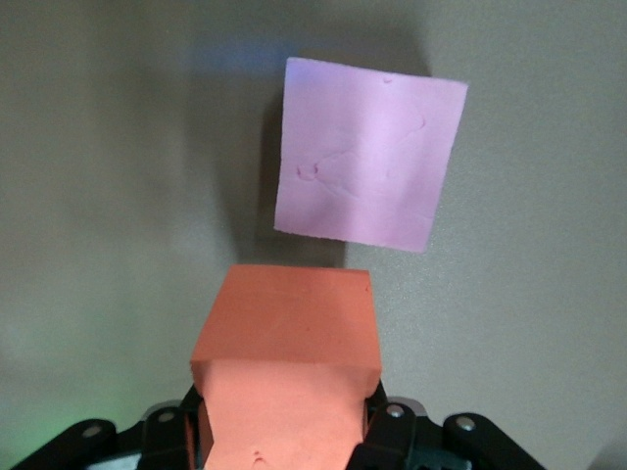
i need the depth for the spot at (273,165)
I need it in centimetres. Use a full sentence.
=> The spot at (273,165) is at a depth of 20.0 centimetres.
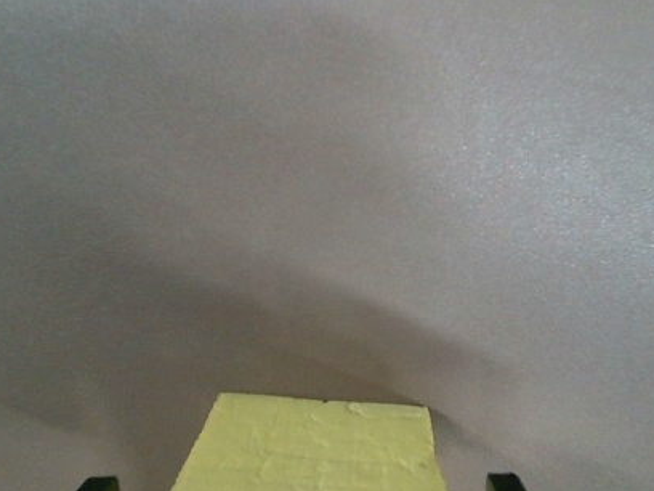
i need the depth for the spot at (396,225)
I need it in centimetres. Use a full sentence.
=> The spot at (396,225) is at a depth of 17.2 centimetres.
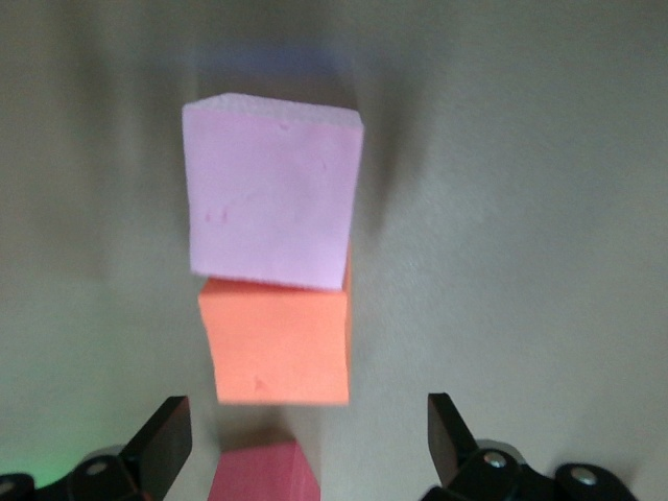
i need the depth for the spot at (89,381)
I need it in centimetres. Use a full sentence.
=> The spot at (89,381) is at a depth of 26.5 centimetres.
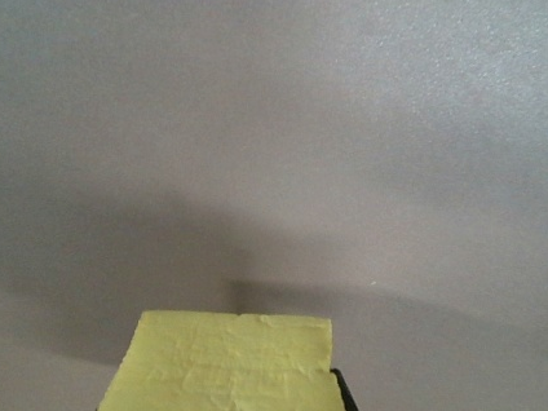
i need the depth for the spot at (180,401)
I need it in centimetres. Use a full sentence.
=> The spot at (180,401) is at a depth of 12.0 centimetres.
